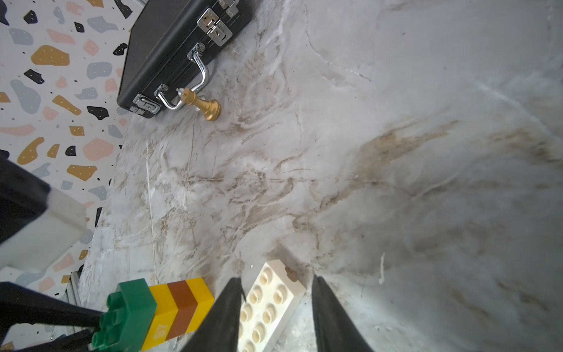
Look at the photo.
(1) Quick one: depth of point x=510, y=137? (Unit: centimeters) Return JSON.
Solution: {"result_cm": 10.4}
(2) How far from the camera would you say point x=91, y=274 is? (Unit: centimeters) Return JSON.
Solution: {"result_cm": 43.1}
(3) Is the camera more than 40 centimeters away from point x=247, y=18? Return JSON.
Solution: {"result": false}
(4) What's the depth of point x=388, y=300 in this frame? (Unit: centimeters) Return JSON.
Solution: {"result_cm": 11.9}
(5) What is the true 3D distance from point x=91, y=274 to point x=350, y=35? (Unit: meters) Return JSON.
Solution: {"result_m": 0.625}
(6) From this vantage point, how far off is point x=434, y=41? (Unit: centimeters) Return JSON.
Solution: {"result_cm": 13.5}
